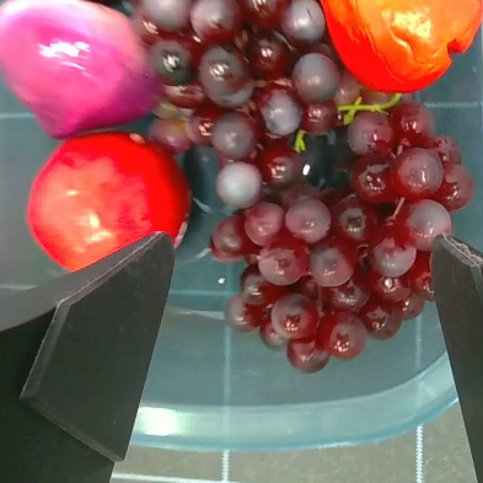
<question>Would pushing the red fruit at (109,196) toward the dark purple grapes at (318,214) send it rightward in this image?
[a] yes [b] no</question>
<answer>[a] yes</answer>
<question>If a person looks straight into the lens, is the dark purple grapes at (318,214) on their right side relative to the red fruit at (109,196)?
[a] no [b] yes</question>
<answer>[a] no</answer>
